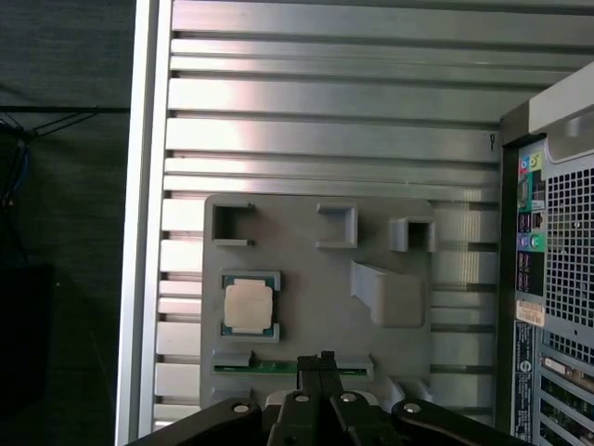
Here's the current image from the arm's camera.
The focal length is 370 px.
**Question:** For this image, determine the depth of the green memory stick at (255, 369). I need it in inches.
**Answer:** 13.0

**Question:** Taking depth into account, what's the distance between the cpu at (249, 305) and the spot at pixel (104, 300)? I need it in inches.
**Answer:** 42.2

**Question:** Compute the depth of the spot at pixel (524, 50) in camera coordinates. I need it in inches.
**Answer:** 14.3

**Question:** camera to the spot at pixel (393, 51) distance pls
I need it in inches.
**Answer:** 14.3

